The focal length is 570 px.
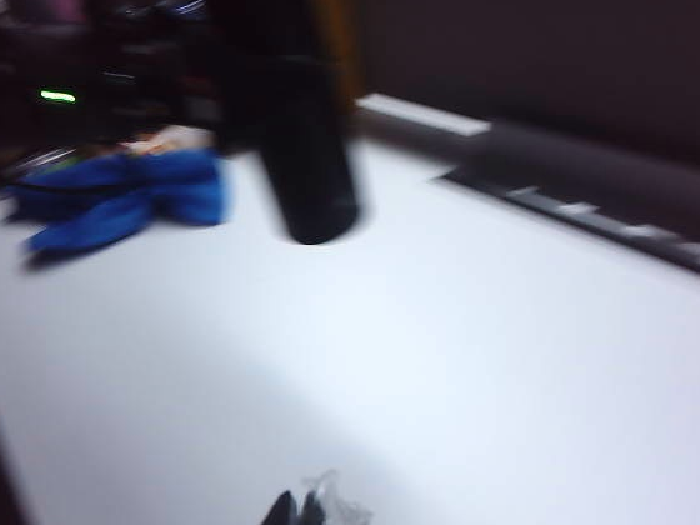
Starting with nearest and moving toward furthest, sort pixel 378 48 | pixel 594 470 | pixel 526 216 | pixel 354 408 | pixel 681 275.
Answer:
pixel 594 470
pixel 354 408
pixel 681 275
pixel 526 216
pixel 378 48

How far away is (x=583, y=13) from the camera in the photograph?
60.5 centimetres

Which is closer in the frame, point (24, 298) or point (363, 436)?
point (363, 436)

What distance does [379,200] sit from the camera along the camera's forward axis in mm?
717

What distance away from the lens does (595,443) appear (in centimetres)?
39.4

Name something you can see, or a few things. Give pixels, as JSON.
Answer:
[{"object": "thermos", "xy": [303, 138]}]

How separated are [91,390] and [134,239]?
26.2cm

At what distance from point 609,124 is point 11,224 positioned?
78.6 cm

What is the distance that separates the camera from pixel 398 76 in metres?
0.867

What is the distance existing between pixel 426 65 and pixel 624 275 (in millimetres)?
426

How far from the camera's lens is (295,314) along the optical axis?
553 mm

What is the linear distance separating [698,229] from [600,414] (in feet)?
0.911

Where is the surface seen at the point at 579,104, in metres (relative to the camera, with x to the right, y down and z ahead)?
(0.264, -0.182, 0.659)

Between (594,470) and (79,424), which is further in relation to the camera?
(79,424)

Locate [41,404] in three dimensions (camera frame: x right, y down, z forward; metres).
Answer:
(-0.268, 0.124, 0.497)

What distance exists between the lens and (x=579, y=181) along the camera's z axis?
665mm

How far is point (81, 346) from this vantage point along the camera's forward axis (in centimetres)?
55.7

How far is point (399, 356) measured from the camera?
0.488 meters
